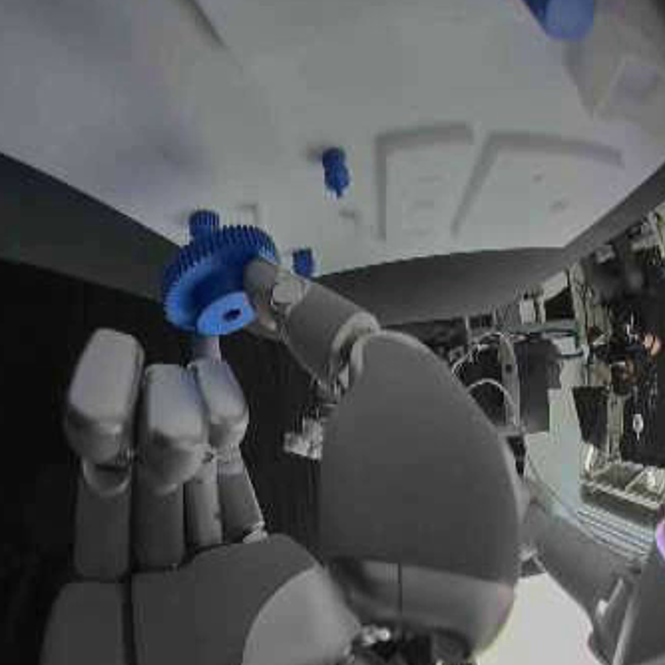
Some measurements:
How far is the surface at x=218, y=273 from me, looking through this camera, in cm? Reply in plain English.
The depth is 11.3 cm.

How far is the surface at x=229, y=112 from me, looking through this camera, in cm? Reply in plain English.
The depth is 10.2 cm.

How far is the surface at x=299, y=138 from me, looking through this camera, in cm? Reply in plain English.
The depth is 12.7 cm.

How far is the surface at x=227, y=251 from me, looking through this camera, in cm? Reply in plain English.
The depth is 10.9 cm.

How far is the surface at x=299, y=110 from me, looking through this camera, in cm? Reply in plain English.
The depth is 11.1 cm.

